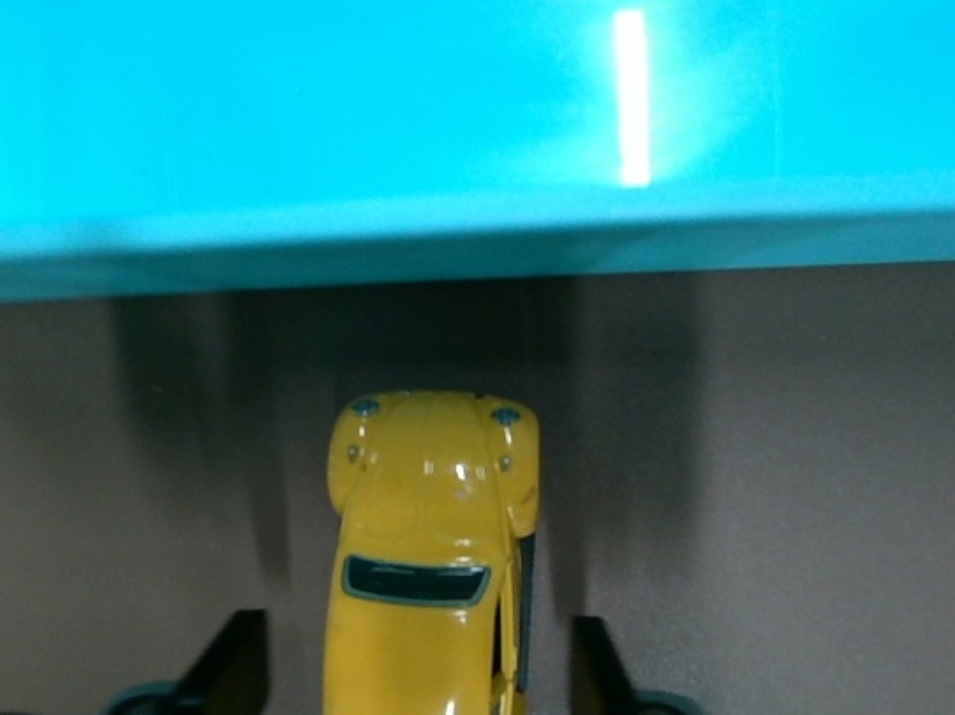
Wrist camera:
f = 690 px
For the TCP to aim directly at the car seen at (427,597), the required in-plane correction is 0 centimeters right and 3 centimeters up.
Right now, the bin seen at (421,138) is 13 centimeters from the gripper tips.
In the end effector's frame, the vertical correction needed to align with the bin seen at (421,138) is 13 centimeters up.
